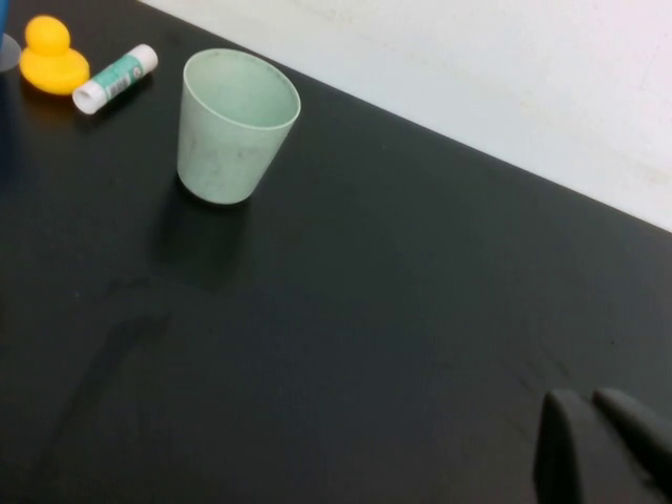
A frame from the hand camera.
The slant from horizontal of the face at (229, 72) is 66°.
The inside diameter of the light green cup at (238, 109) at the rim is 7.6 centimeters.
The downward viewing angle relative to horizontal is 44°.
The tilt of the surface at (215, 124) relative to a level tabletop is 83°.
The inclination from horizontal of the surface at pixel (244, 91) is 69°.
